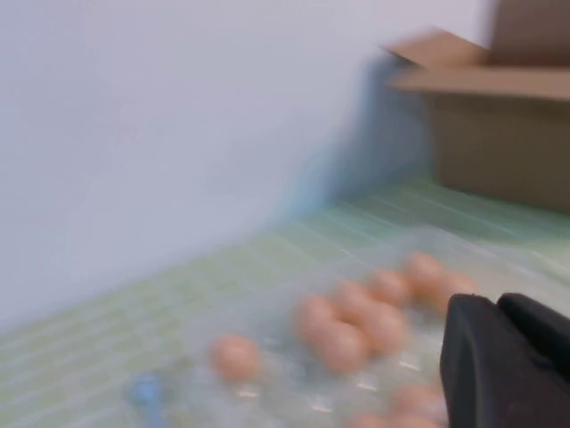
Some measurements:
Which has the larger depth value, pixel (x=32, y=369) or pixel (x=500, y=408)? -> pixel (x=32, y=369)
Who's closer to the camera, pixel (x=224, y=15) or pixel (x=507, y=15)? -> pixel (x=224, y=15)
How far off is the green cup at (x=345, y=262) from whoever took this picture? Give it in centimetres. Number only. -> green cup not visible
